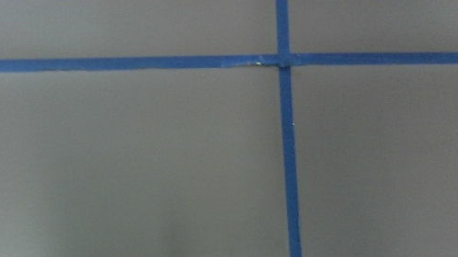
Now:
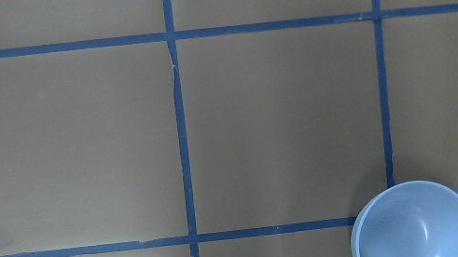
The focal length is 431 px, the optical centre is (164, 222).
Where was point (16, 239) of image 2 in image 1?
out of view
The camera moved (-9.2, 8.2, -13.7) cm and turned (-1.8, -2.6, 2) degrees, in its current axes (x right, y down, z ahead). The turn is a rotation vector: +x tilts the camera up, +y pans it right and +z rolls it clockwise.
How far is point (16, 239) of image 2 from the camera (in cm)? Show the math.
In image 1: out of view, so can't triangulate
Estimated depth ≈ 51.4 cm
